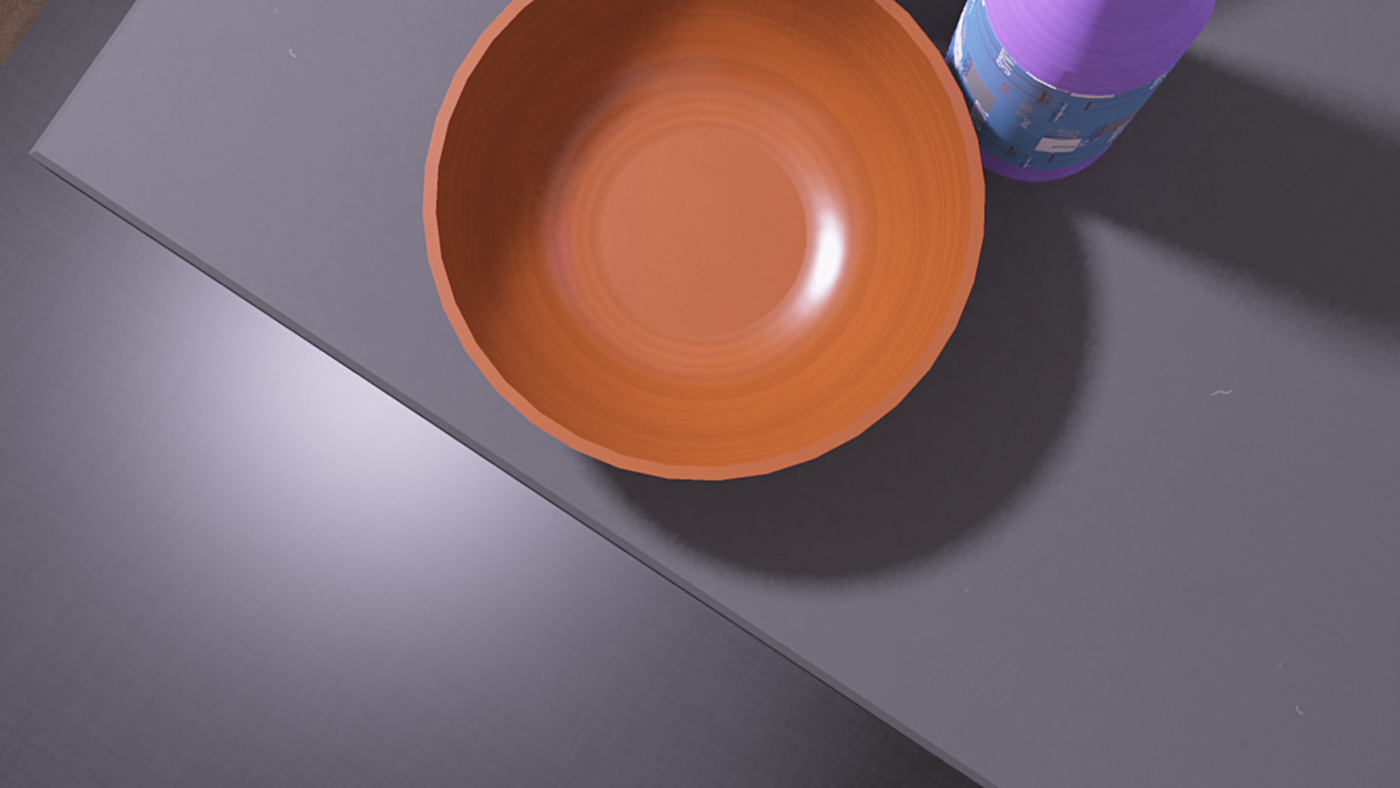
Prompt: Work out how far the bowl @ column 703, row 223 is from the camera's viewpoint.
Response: That's 58.6 centimetres.

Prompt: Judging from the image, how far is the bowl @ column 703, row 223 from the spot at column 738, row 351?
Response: About 3.4 centimetres.

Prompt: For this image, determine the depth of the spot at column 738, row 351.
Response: It's about 58.1 centimetres away.

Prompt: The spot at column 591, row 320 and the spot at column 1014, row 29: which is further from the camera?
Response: The spot at column 591, row 320 is further away.

